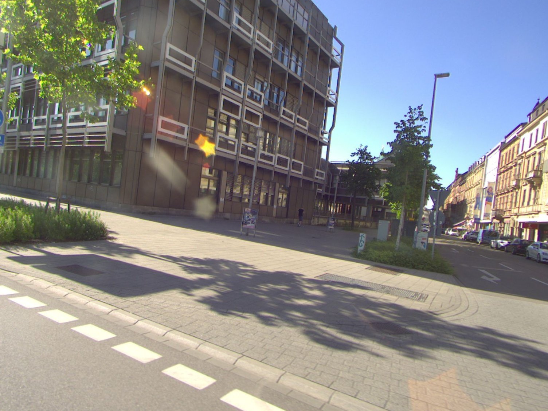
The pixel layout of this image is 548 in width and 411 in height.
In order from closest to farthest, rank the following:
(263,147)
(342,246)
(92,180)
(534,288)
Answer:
(534,288) → (342,246) → (92,180) → (263,147)

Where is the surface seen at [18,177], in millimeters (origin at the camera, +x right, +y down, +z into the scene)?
(-20998, -2208, 28029)

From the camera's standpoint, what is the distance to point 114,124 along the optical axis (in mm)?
20896

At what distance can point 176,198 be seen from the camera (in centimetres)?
2281

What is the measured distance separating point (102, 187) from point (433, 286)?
18686mm

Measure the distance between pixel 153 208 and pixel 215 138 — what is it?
619 centimetres

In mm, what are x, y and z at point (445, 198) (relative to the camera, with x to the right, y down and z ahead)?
(6369, -234, 14006)

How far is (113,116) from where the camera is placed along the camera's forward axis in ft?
63.5

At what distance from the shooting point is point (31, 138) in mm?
24672

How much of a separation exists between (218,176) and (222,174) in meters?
0.39

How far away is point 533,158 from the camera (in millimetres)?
46494

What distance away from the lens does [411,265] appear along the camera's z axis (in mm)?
13194

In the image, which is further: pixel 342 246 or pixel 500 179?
pixel 500 179

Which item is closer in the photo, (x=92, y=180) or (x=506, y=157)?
(x=92, y=180)

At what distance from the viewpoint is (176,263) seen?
27.1 feet

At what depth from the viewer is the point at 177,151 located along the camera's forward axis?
74.2ft

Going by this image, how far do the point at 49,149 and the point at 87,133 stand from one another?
16.8 feet

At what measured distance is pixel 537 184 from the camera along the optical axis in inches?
1654

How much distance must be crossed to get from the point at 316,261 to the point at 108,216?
1146cm

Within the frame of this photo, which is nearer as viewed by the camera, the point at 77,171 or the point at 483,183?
the point at 77,171

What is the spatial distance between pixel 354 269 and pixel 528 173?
4295cm

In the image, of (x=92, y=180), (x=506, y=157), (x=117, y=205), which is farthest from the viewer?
(x=506, y=157)

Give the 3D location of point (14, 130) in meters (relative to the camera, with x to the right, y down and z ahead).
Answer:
(-20.12, -5.56, 26.47)
